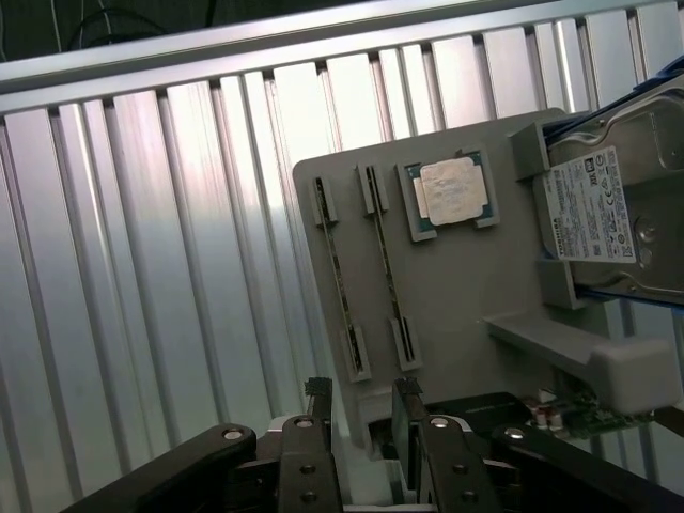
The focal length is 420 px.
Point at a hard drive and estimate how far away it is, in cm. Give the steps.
Position in the image: (610, 210)
Edges: (608, 107), (608, 294)
Size in the image = 294 - 107 = 187 px
Real size ≈ 10.6 cm
Depth = focal length × real size / size in the image = 420 × 10.6 / 187 = 23.8 cm
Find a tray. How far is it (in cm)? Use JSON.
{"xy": [471, 298], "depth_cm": 30.8}
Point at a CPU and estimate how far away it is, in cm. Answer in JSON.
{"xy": [451, 192], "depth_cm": 29.3}
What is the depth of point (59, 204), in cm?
30.6
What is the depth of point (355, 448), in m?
0.315
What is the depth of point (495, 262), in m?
0.308
